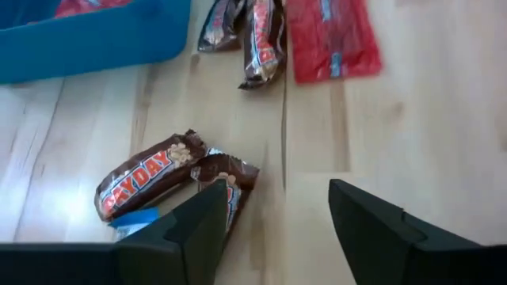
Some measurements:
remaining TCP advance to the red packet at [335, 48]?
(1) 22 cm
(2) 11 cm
(2) 11 cm
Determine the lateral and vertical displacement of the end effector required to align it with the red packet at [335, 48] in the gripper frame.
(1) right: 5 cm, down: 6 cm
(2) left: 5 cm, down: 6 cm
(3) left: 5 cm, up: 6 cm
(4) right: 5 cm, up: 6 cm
(4) right: 5 cm, up: 6 cm
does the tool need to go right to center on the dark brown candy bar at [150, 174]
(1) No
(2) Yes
(1) No
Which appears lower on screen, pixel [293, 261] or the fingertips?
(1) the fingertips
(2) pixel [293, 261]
(2) pixel [293, 261]
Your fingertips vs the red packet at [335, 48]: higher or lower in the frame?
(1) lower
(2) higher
(1) lower
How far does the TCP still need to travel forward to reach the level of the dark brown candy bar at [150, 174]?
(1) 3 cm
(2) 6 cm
(2) 6 cm
